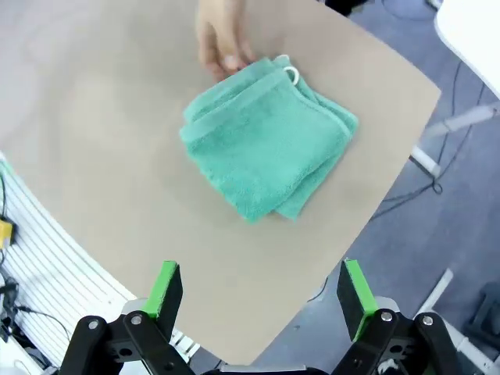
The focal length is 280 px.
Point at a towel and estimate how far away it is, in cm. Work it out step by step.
Pixel: (264, 137)
Edge pixels: (211, 88), (319, 184)
Span in the image = √((319 − 211)² + (184 − 88)²) = 144 px
Physical span ≈ 19.9 cm
Distance from the camera = focal length × physical span / span in the image = 280 × 19.9 / 144 = 38.7 cm
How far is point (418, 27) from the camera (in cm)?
124.9
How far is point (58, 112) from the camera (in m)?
0.45
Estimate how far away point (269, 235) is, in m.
0.42
